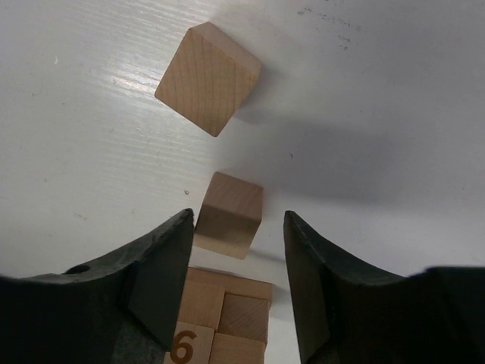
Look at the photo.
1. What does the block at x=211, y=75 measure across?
1.1 in
